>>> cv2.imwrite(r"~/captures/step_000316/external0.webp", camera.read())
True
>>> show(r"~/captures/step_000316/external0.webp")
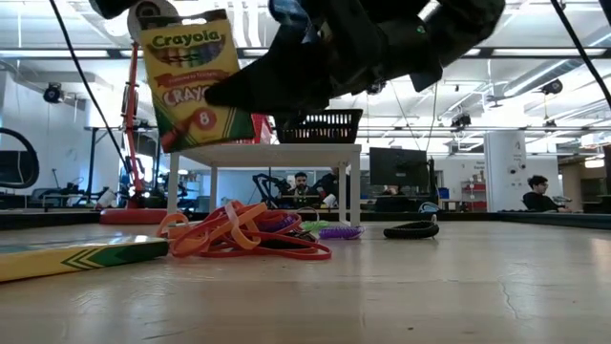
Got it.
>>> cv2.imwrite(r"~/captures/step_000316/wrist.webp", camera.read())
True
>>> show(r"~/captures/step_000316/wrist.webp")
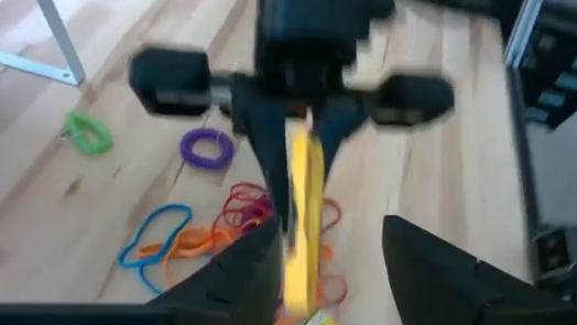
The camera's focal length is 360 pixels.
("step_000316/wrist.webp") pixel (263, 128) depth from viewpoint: 7.8 inches
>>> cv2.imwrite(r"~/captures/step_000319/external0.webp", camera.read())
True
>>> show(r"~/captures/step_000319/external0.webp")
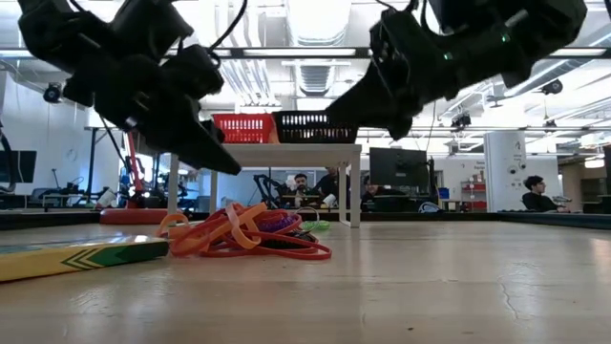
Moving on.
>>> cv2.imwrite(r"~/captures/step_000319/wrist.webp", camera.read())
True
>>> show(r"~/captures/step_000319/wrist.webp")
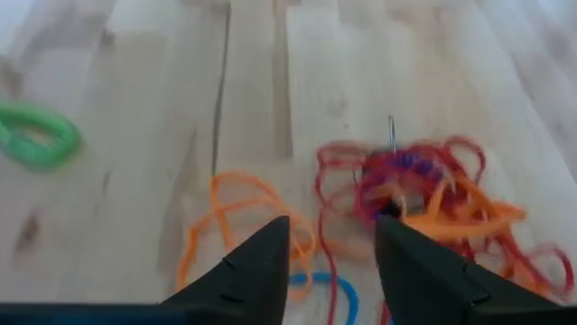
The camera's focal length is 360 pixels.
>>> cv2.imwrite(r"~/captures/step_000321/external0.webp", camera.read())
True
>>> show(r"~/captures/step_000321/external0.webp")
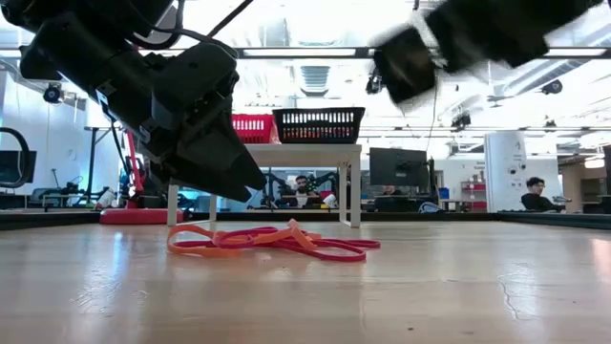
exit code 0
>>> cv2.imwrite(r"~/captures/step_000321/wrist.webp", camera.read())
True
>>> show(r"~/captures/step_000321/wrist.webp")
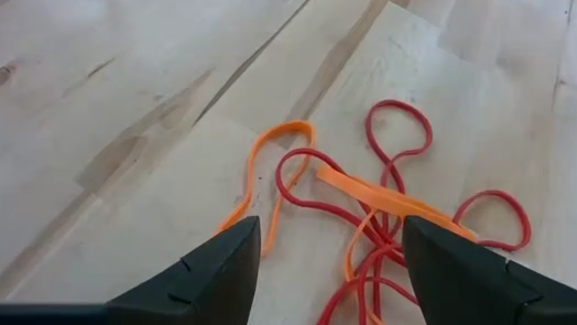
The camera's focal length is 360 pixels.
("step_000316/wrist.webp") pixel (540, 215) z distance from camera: 14.6 inches
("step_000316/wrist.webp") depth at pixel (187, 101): 8.6 inches
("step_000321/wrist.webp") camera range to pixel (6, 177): 5.7 inches
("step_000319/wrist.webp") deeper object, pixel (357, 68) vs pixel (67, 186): pixel (357, 68)
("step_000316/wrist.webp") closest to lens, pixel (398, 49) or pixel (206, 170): pixel (206, 170)
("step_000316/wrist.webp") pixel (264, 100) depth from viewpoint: 7.9 inches
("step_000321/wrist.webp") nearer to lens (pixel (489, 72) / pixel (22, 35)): pixel (22, 35)
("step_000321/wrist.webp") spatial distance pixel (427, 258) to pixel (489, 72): 7.9 inches
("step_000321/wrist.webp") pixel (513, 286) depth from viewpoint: 2.5 inches
